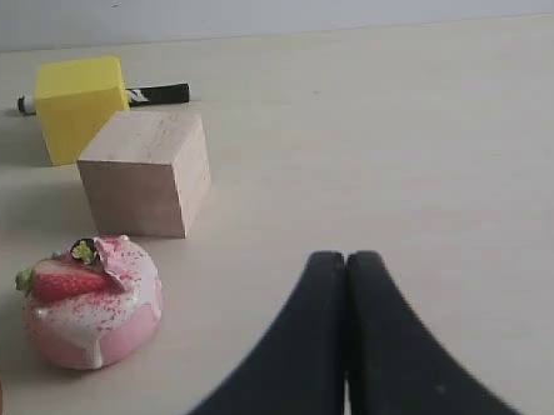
Aligning the TCP with the pink cake toy at (90, 300) requires a shift to the left.
In the pointing direction, the distance still to close between the jaws and the pink cake toy at (90, 300) is 15.3 centimeters.
